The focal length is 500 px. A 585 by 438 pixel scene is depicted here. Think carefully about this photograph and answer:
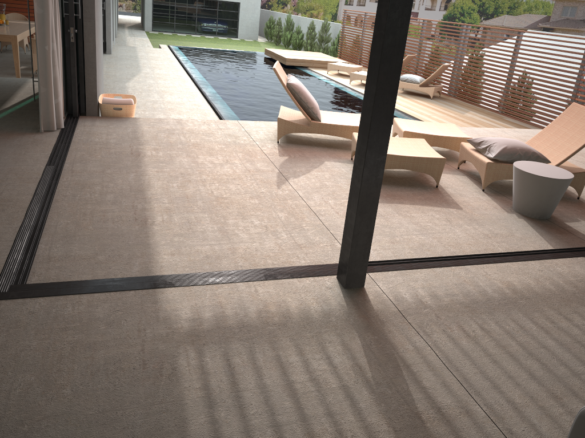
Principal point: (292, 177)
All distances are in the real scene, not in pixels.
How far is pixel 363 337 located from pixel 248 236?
1204 millimetres

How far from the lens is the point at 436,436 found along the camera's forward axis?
191 cm

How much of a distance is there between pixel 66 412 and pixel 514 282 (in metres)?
2.55

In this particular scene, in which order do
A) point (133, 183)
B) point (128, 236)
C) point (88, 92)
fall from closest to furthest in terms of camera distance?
point (128, 236) → point (133, 183) → point (88, 92)

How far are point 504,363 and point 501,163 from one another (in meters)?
2.72

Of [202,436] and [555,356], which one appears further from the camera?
[555,356]

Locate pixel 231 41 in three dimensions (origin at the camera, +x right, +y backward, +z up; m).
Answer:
(-3.43, -28.46, 7.61)

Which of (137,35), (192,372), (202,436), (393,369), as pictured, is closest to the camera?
(202,436)

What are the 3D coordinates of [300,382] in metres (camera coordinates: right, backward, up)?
(0.03, -2.11, -0.86)

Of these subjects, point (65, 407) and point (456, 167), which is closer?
point (65, 407)

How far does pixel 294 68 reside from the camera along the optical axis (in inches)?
574

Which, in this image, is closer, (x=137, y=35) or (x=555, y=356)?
(x=555, y=356)

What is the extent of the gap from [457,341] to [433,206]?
192cm

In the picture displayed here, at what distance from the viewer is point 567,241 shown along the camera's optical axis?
386cm

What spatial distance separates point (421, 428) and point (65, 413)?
1.33 m

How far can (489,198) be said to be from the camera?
4.62 metres

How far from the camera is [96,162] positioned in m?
4.45

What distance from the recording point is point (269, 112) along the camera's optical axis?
28.3 ft

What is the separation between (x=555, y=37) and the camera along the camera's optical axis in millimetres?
19850

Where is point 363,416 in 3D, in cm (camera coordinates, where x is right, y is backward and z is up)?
(28, -197, -93)

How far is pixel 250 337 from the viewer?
2.35m

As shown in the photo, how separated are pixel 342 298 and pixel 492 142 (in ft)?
9.59

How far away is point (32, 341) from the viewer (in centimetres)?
218
